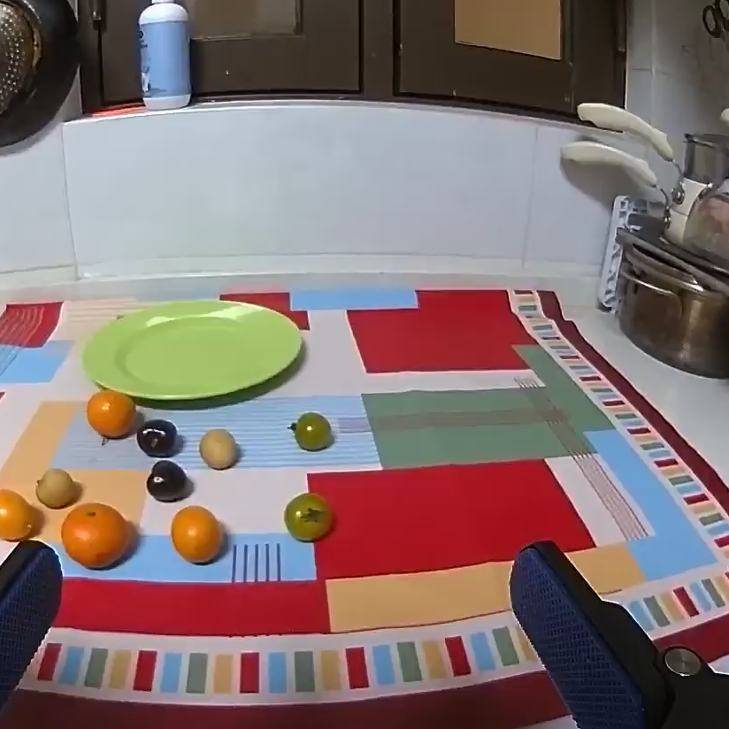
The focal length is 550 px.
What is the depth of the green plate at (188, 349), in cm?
55.8
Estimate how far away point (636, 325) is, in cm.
56.8
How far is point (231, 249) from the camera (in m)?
0.654
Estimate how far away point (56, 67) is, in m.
0.504
